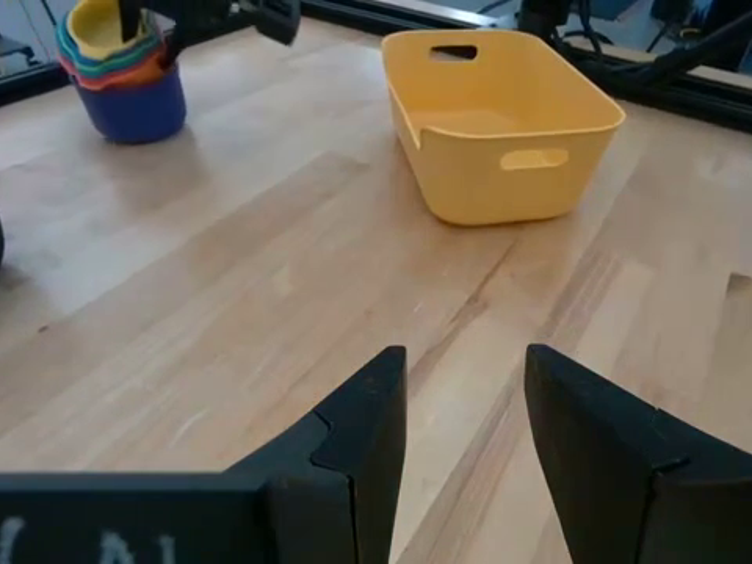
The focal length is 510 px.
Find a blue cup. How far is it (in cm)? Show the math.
Location: (140, 112)
Endpoints: (128, 87), (137, 143)
Apparent size = sqrt((137 - 128)**2 + (143 - 87)**2) = 57 px
Real size ~ 4.8 cm
Depth = focal length * real size / apparent size = 510 * 4.8 / 57 = 42.9 cm
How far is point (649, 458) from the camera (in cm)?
6.1
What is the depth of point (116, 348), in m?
0.279
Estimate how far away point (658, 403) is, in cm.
27.2
